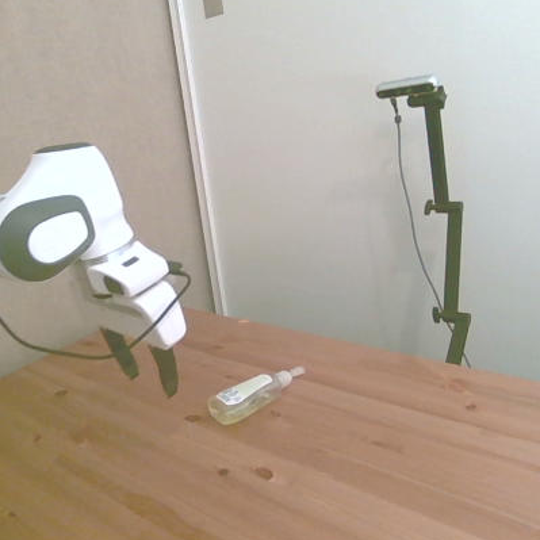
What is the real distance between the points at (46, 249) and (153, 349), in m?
0.205
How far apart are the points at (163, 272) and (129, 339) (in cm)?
17.6
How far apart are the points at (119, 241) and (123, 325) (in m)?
0.122
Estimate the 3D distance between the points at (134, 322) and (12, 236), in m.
0.197
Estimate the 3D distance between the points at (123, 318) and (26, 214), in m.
0.203
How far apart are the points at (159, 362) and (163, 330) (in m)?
0.078
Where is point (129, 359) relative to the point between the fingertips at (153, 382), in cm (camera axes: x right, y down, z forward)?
-3.8, -3.0, 1.5
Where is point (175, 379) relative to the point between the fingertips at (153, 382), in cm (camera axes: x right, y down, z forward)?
3.5, -1.4, -3.8
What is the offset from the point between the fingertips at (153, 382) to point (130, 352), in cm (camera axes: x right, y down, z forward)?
-3.6, -3.9, 1.5
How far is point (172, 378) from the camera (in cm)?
71.5
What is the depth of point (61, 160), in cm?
59.5
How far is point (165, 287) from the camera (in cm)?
64.3
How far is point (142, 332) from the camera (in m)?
0.670
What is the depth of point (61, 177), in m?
0.592
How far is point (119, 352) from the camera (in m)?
0.765
